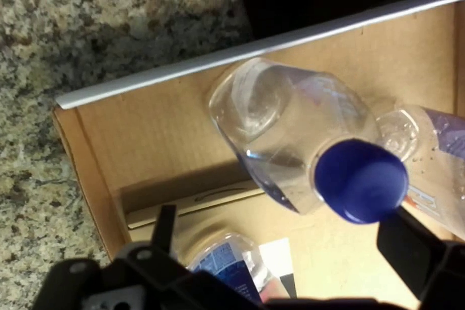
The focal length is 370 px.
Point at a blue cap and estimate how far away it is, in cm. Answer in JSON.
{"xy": [361, 180], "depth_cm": 13.4}
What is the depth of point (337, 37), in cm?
29.1
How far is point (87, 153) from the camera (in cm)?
28.8
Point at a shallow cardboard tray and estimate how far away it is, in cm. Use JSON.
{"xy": [169, 116], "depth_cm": 29.4}
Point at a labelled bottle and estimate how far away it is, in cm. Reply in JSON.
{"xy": [229, 269], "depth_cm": 26.1}
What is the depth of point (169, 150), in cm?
30.4
